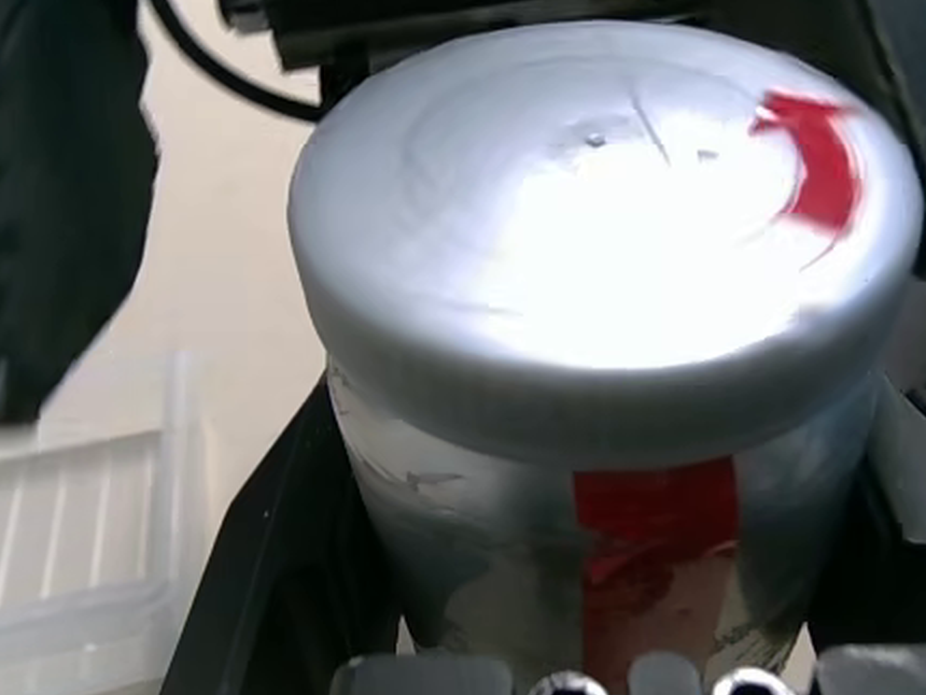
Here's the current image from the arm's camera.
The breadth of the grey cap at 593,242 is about 57 millimeters.
